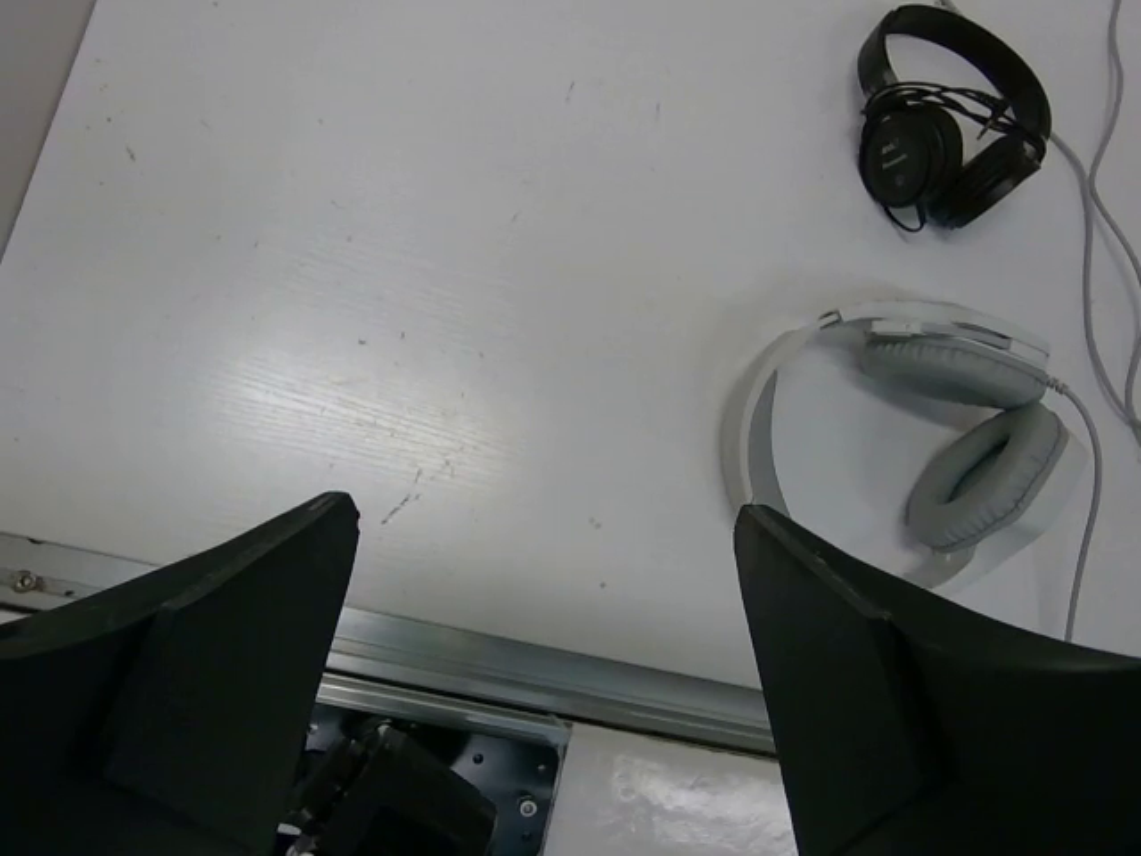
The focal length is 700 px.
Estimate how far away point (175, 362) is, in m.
0.424
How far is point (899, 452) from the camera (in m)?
0.503
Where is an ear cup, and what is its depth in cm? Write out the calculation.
Location: (985, 480)
Edge pixels: (913, 532), (1061, 426)
Size in pixels = sqrt((1061 - 913)**2 + (532 - 426)**2) = 182 px
Real size ~ 11.2 cm
Depth = focal length * real size / size in pixels = 700 * 11.2 / 182 = 43.1 cm
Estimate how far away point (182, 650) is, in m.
0.084
